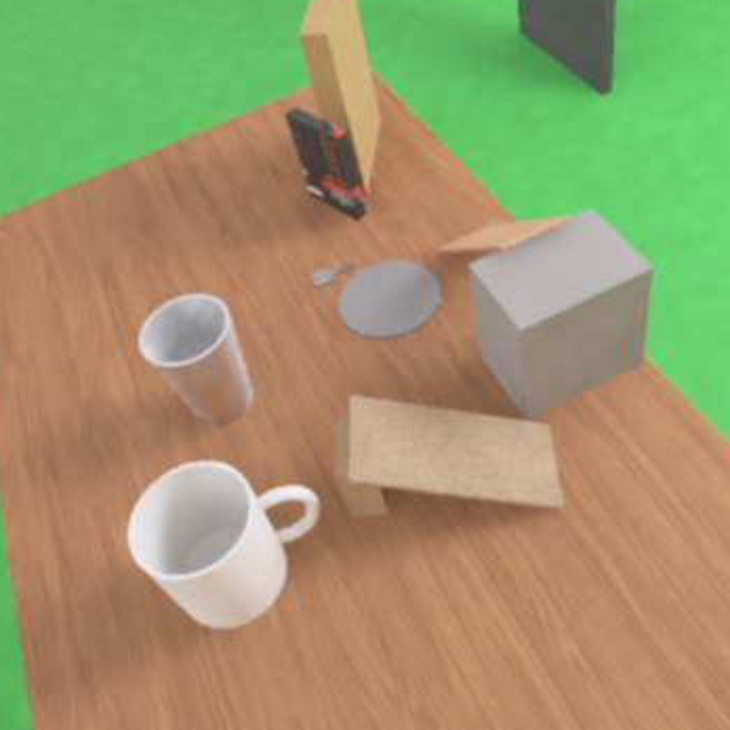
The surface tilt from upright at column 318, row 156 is 0 degrees.
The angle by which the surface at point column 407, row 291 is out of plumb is 90 degrees.
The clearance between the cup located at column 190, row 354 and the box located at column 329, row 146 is 218 mm.
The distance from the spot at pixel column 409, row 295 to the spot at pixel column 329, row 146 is 175 mm.
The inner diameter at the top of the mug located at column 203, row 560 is 86 mm.
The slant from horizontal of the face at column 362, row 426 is 25 degrees.
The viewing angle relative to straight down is 40 degrees.
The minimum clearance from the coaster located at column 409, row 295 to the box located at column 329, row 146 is 77 mm.
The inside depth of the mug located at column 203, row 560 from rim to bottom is 91 mm.
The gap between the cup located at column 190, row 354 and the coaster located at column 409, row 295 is 109 mm.
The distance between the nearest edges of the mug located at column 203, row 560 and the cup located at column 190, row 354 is 90 mm.
